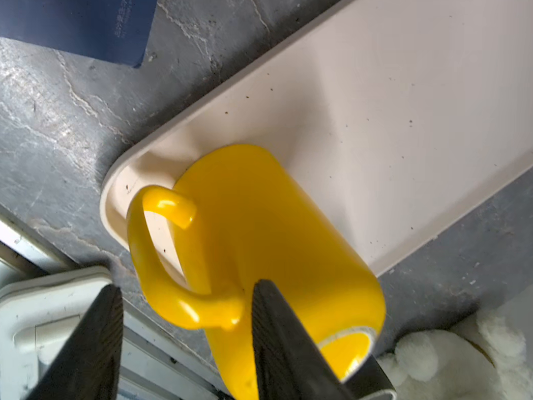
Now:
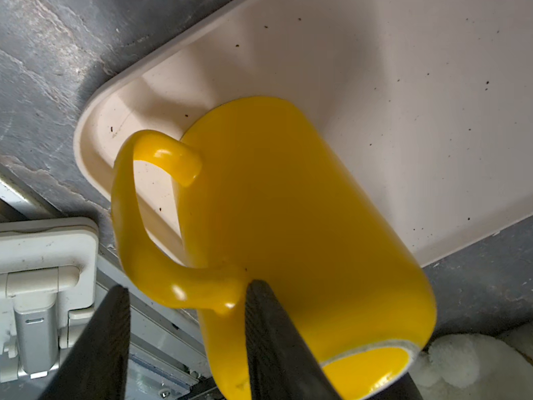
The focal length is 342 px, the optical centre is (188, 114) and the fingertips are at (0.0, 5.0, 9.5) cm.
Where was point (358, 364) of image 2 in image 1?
[333, 351]
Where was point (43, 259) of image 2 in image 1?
[65, 309]
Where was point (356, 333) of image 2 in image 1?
[327, 324]
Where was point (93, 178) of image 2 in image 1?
[112, 229]
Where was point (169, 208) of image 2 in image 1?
[170, 249]
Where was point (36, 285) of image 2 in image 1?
[61, 333]
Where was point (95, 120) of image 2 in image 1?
[114, 181]
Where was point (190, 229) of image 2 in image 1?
[191, 264]
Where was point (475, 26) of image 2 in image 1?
[397, 82]
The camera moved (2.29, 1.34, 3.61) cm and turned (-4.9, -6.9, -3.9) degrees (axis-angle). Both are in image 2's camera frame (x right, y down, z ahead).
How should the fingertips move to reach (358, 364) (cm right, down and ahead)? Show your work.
In image 1: (333, 351)
Lens distortion: small
Without the rotation = (333, 351) rotated by (4.9, 6.9, 3.9) degrees = (359, 332)
Parallax in y = 332 - 364 = -32 px
Pixels from centre = 332 - 114 = 218 px
Depth = (focal length · move down - pixels from centre · move ahead) / parallax = (342 · 1.34 - 218 · 3.61) / (-32) = (458.28 - 786.98) / (-32) = -328.7 / (-32) = 10.3 cm
Right of the camera ≈ 5.1 cm
Down from the camera ≈ 7.1 cm
Offset = (right, down, depth) - fingertips = (5.1, 7.1, 10.3) - (0.0, 5.0, 9.5) = (5.1, 2.1, 0.8) cm
Is that point where the fingertips would close? no
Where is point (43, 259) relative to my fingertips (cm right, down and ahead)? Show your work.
In image 1: (65, 309)
Lens distortion: small
Without the rotation = (65, 309) rotated by (4.9, 6.9, 3.9) degrees = (103, 259)
Parallax in x = 103 - 43 = 60 px
Pixels from centre = 103 - 188 = -85 px
Depth = (focal length · move right - pixels from centre · move ahead) / parallax = (342 · 2.29 - (-85) · 3.61) / 60 = (783.18 - (-306.85)) / 60 = 1090.03 / 60 = 18.2 cm
Right of the camera ≈ -7.7 cm
Down from the camera ≈ 7.2 cm
Offset = (right, down, depth) - fingertips = (-7.7, 7.2, 18.2) - (0.0, 5.0, 9.5) = (-7.7, 2.2, 8.7) cm
Is that point where the fingertips would close? no
